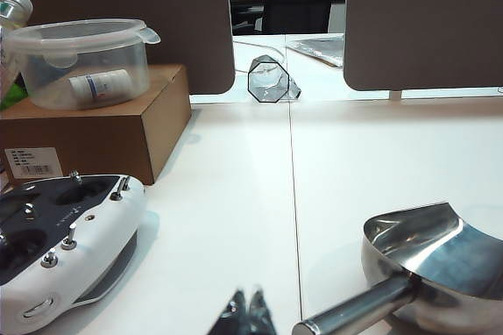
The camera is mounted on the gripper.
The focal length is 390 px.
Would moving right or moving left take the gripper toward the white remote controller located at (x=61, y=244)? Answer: left
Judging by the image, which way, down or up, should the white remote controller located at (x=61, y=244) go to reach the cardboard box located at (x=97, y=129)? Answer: up
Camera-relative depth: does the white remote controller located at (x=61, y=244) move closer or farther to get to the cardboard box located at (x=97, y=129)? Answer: farther
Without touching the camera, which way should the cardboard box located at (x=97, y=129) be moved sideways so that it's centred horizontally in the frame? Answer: right
